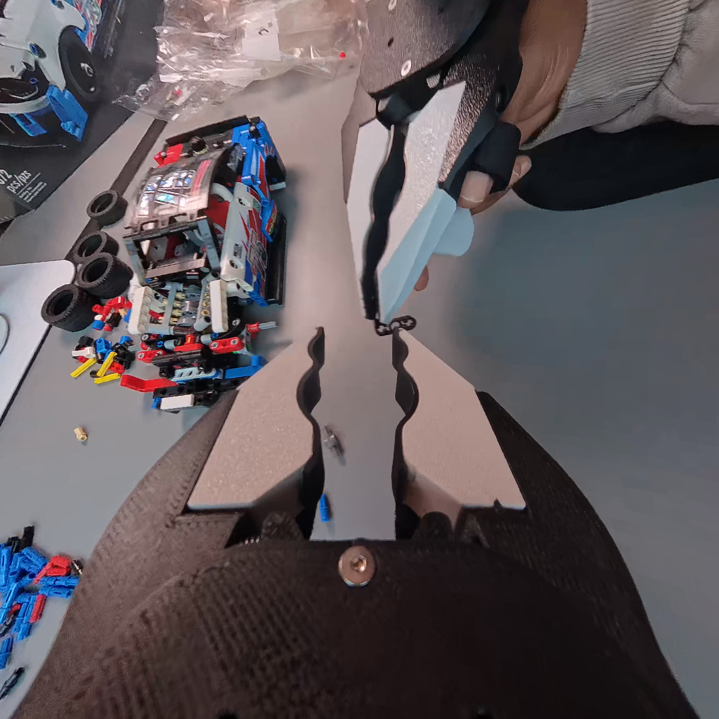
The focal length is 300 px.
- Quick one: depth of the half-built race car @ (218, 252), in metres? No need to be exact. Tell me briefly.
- The distance from the camera to the half-built race car @ (218, 252) is 0.22 metres.
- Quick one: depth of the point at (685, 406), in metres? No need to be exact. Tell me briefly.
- The distance from the camera to the point at (685, 406) is 0.17 metres.
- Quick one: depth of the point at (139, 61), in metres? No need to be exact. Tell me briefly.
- The distance from the camera to the point at (139, 61) is 0.43 metres.
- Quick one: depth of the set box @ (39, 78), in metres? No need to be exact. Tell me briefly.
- The distance from the camera to the set box @ (39, 78) is 0.36 metres.
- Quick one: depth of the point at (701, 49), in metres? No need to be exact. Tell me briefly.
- The distance from the camera to the point at (701, 49) is 0.15 metres.
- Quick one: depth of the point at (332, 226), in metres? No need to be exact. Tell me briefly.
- The distance from the camera to the point at (332, 226) is 0.28 metres.
